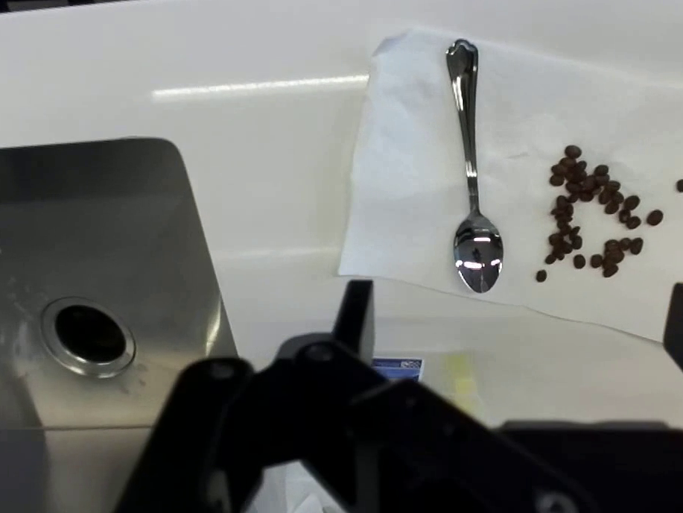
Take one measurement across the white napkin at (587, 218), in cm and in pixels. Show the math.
True span ≈ 18.1 cm
Opposite edges: (575, 319), (607, 69)
Span in the image = √((607 − 575)² + (319 − 69)²) = 252 px
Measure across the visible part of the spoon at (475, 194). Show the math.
True span ≈ 16.7 cm
Opposite edges: (470, 43), (479, 292)
Span in the image = √((479 − 470)² + (292 − 43)²) = 249 px
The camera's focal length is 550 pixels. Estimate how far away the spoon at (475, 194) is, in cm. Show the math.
Depth = focal length × true span / span in the image = 550 × 16.7 / 249 = 36.9 cm
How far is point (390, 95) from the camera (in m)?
0.35
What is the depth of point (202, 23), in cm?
34.2
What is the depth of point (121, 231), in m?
0.42
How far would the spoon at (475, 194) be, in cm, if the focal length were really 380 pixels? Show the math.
Depth = focal length × true span / span in the image = 380 × 16.7 / 249 = 25.5 cm
